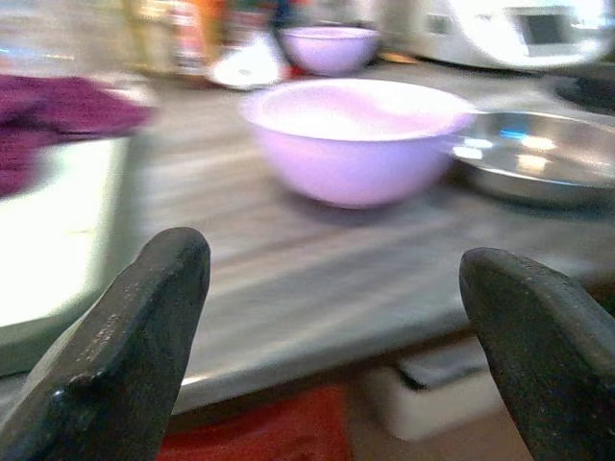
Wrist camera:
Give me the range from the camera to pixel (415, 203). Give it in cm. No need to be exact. 27 cm
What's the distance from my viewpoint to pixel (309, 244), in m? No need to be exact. 0.23 m
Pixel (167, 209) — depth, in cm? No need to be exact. 27 cm
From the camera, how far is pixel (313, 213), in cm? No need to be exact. 26 cm
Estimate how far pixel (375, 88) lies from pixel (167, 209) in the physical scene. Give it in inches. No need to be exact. 7 in
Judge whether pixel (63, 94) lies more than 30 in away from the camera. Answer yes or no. no
